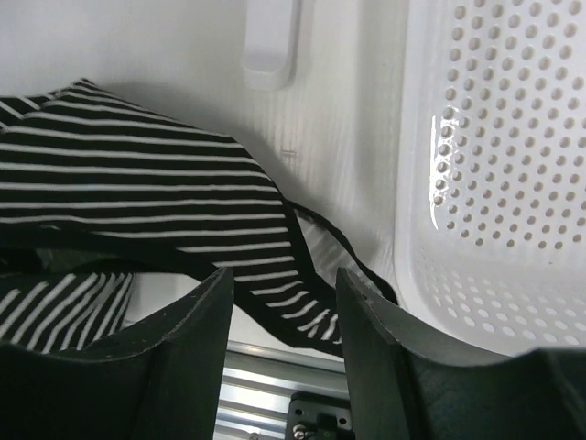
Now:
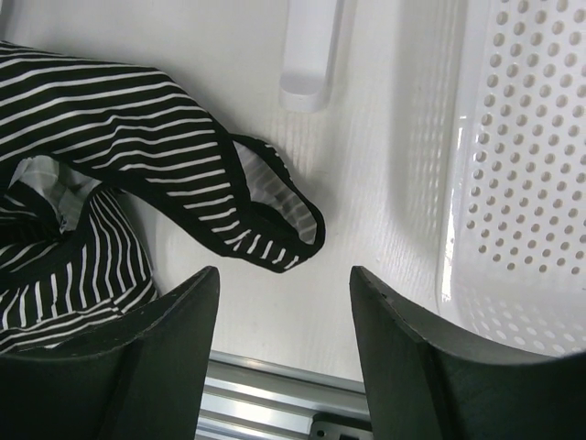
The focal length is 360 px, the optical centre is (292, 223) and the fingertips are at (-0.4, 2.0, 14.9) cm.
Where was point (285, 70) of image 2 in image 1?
[246, 49]
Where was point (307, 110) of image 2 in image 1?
[270, 87]
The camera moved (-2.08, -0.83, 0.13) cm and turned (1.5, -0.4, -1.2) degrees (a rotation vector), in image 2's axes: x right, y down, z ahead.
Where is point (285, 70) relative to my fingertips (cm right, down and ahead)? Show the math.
Same point in image 1: (246, 49)
Lens distortion: small
With the camera's turn undone = (246, 49) rotated by (-1.5, 0.4, 1.2) degrees = (253, 60)
Disparity in x = 253 - 285 = -32 px
Pixels from centre = 253 - 292 = -39 px
Depth = (focal length * move right - pixels from centre * move ahead) / disparity = (360 * (-2.08) - (-39) * 0.13) / (-32) = (-748.8 - (-5.07)) / (-32) = -743.73 / (-32) = 23.2 cm
Right of the camera = (x - centre x) * depth / focal length = (285 - 292) * 23.2 / 360 = -0.5 cm
Down from the camera = (y - centre y) * depth / focal length = (70 - 223) * 23.2 / 360 = -9.9 cm
Offset = (right, down, depth) - fingertips = (-0.5, -9.9, 23.2) - (-0.4, 2.0, 14.9) = (-0.1, -11.9, 8.3) cm
Between the fingers? no
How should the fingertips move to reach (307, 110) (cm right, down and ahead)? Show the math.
Same point in image 1: (270, 87)
Lens distortion: small
With the camera's turn undone = (270, 87) rotated by (-1.5, 0.4, 1.2) degrees = (275, 97)
Disparity in x = 275 - 307 = -32 px
Pixels from centre = 275 - 292 = -17 px
Depth = (focal length * move right - pixels from centre * move ahead) / disparity = (360 * (-2.08) - (-17) * 0.13) / (-32) = (-748.8 - (-2.21)) / (-32) = -746.59 / (-32) = 23.3 cm
Right of the camera = (x - centre x) * depth / focal length = (307 - 292) * 23.3 / 360 = 1.0 cm
Down from the camera = (y - centre y) * depth / focal length = (110 - 223) * 23.3 / 360 = -7.3 cm
Offset = (right, down, depth) - fingertips = (1.0, -7.3, 23.3) - (-0.4, 2.0, 14.9) = (1.4, -9.3, 8.4) cm
Between the fingers? no
